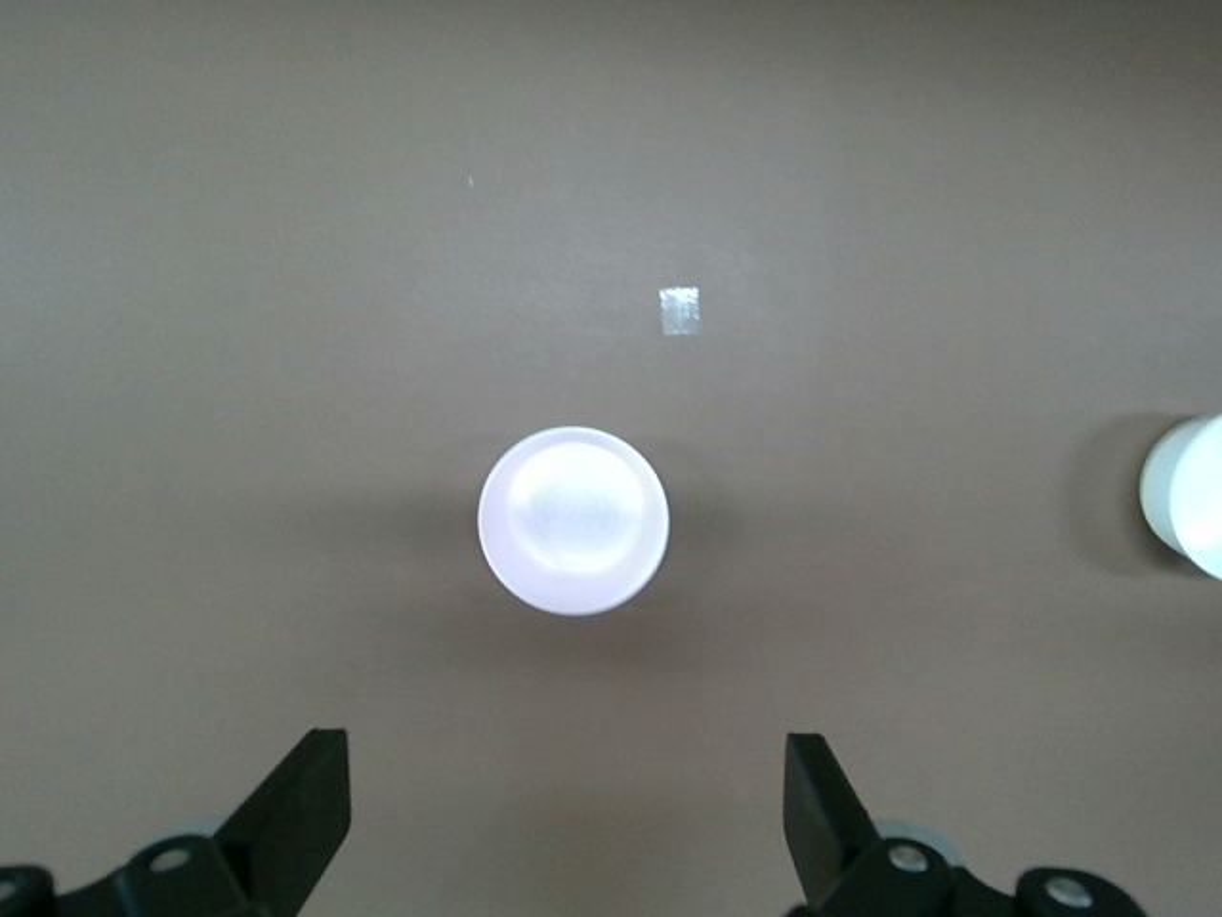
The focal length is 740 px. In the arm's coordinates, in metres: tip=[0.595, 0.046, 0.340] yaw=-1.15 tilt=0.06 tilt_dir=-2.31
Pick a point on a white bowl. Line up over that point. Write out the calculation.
White bowl: pixel (575, 516)
Going straight down, the gripper lands at: (588, 483)
Offset right in the image: about -0.009 m
Offset up in the image: about -0.023 m
Image right, in the arm's axes = (cos(yaw), sin(yaw)) = (cos(-1.15), sin(-1.15)) = (0.408, -0.913)
Image up, in the arm's axes = (-sin(yaw), cos(yaw)) = (0.913, 0.408)
Move = offset right * image right + offset up * image up = -0.009 * (0.408, -0.913) + (-0.023) * (0.913, 0.408) = (-0.025, -0.001) m
Goal = tip + move = (0.595, 0.046) + (-0.025, -0.001) = (0.570, 0.045) m
Distance to move = sqrt((-0.025)^2 + (-0.001)^2) = 0.025 m
Already lined up (within 0.02 m)? 0.025 >= 0.02, so no
